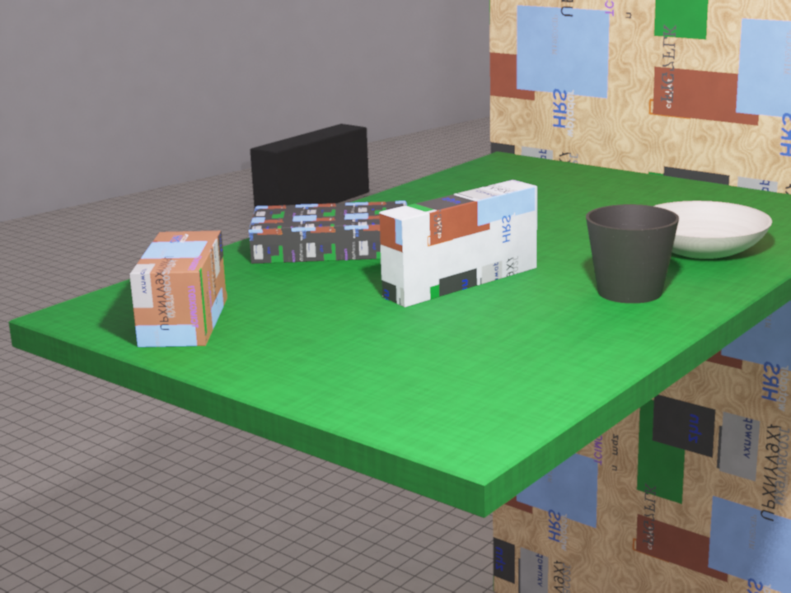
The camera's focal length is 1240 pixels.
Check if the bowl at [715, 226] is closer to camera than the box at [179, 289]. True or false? false
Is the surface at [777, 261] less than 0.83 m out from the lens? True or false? false
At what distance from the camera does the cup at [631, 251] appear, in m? 1.19
